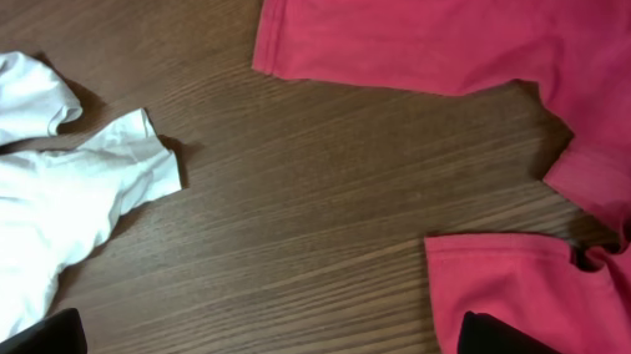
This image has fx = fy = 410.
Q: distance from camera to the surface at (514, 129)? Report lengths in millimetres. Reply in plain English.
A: Looking through the camera, the surface at (514, 129) is about 255 millimeters away.
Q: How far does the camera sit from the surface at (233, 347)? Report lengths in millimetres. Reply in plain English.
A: The surface at (233, 347) has a depth from the camera of 291 millimeters.
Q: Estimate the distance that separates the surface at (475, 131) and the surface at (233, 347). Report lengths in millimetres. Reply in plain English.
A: Going straight from the surface at (475, 131) to the surface at (233, 347) covers 223 millimeters.
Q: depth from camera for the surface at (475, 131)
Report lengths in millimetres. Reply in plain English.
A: In camera coordinates, the surface at (475, 131) has a depth of 259 millimeters.
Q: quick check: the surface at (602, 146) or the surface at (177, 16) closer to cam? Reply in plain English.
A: For the surface at (602, 146) versus the surface at (177, 16), closer to the camera is the surface at (602, 146).
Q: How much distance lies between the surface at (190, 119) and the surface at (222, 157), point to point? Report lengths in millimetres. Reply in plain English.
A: Taking depth into account, the surface at (190, 119) and the surface at (222, 157) are 38 millimeters apart.
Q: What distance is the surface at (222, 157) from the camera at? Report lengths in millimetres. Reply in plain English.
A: The surface at (222, 157) lies at roughly 287 millimeters from the camera.
